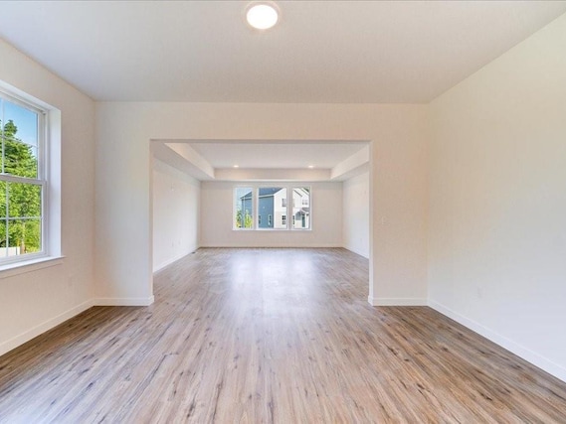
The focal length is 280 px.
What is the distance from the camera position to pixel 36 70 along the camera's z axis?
2580 mm

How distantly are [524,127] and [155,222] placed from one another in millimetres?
5727

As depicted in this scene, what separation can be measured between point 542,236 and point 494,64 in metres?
1.61

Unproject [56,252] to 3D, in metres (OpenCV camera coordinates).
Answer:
(-2.44, 0.44, 2.93)

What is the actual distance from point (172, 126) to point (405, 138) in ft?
9.88

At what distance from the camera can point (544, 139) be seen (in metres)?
2.24

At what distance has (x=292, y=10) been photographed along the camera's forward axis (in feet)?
6.40

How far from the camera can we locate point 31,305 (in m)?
2.53

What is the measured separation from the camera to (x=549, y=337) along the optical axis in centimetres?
220

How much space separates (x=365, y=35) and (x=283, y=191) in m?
7.57

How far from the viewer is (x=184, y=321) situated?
10.0 feet

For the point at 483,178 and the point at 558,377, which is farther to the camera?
the point at 483,178

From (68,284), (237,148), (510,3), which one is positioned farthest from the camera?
(237,148)

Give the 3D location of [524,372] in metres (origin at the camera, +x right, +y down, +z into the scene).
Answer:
(1.80, 1.20, 2.19)

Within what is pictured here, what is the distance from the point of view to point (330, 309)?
3525mm

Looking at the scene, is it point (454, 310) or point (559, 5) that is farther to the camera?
point (454, 310)

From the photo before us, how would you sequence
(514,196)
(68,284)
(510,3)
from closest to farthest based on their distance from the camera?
(510,3), (514,196), (68,284)

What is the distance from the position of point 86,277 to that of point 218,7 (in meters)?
3.30

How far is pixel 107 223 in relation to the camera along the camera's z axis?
3504mm

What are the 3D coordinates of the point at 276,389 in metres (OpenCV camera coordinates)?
(-0.05, 1.20, 1.90)

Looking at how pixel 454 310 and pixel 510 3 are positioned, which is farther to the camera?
pixel 454 310

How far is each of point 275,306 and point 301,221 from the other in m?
6.30

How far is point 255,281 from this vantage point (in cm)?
489
